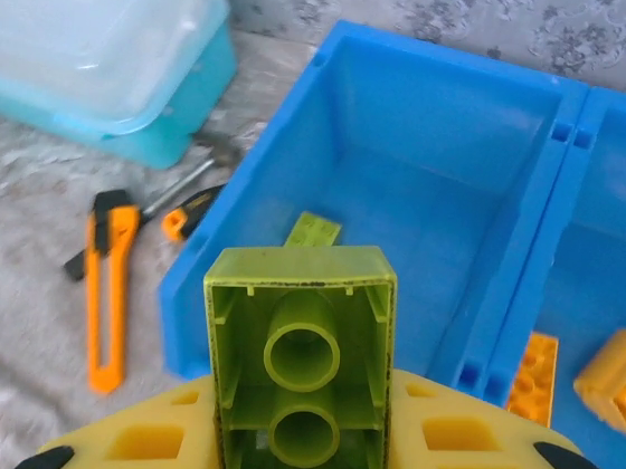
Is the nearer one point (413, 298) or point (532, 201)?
point (532, 201)

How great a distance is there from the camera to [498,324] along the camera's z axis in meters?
0.191

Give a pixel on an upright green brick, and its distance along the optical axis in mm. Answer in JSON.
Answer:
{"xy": [301, 365], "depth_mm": 82}

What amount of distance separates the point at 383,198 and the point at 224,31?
0.198 metres

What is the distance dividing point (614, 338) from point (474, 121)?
0.157 m

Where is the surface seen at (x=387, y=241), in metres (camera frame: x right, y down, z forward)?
(0.055, 0.005, 0.330)

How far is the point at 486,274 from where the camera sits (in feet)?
0.742

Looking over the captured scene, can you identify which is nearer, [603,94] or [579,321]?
[603,94]

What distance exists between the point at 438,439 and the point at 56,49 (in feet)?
1.056

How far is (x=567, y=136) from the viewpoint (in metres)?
0.227

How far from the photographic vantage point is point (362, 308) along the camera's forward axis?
8.3 cm

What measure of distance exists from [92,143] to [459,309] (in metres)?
0.339

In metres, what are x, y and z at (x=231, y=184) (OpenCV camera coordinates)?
(-0.044, -0.027, 0.236)

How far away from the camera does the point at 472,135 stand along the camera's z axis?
293 millimetres

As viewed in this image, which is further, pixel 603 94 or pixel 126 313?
pixel 126 313

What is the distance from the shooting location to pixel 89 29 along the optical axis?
0.282 metres

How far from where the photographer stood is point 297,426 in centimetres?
8.5

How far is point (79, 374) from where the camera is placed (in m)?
0.315
